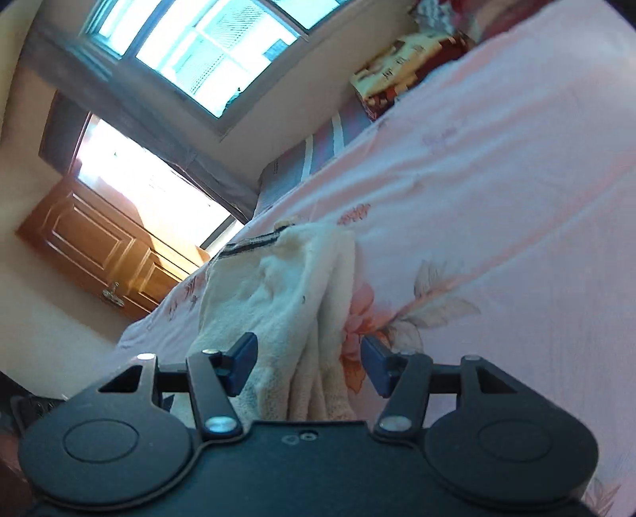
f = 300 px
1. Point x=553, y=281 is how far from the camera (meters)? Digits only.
0.109
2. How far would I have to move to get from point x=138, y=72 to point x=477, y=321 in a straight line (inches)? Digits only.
83.0
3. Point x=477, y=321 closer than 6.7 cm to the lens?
Nope
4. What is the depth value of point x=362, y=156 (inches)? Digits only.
12.3
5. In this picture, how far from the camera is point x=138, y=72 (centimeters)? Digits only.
131.8
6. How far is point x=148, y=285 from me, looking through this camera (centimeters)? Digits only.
205.2
